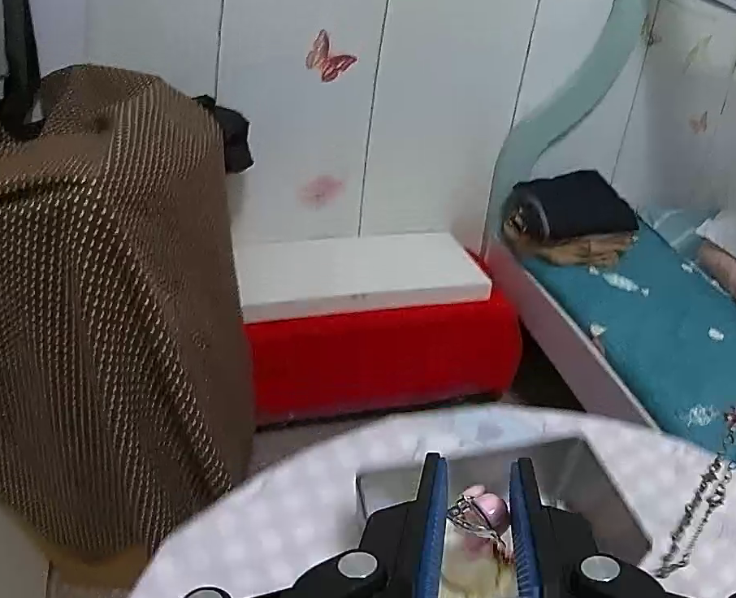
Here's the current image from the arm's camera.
camera-to-metal box near column 599, row 498 distance:
0.259 m
depth to the pink charm near column 482, row 514:
0.118 m
sensor-to-point at column 484, row 240 distance:
1.484 m
range to the point at column 178, row 566:
0.269 m
